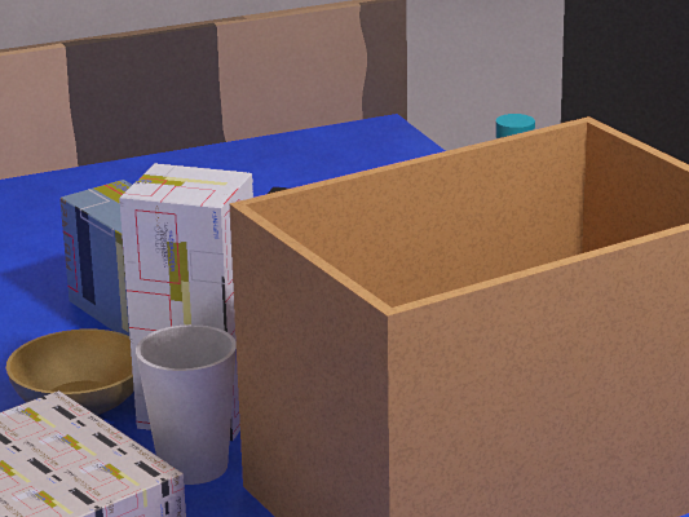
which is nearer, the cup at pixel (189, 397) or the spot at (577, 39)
The closer one is the cup at pixel (189, 397).
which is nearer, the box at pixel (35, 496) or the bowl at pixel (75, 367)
The closer one is the box.
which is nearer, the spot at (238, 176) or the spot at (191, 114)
The closer one is the spot at (238, 176).
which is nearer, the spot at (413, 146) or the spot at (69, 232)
The closer one is the spot at (69, 232).
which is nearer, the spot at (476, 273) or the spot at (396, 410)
The closer one is the spot at (396, 410).
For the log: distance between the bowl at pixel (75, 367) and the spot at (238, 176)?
Just about 0.23 m.
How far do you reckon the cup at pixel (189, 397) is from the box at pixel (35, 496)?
I get 0.13 m.
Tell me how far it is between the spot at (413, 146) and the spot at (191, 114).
Somewhere around 0.23 m.
